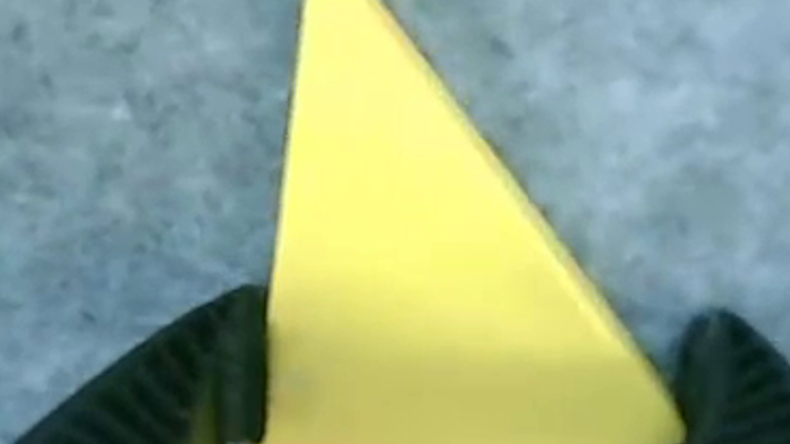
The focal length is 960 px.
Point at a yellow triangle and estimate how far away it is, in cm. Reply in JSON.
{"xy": [462, 391], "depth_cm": 11.2}
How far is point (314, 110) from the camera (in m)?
0.109
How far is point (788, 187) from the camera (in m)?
0.110
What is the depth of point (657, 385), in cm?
11.1
